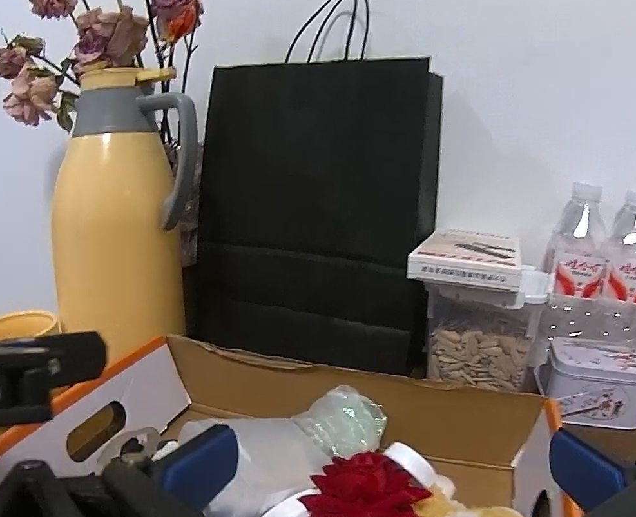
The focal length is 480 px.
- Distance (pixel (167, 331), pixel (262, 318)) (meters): 0.111
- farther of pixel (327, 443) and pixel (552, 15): pixel (552, 15)
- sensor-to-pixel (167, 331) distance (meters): 0.466
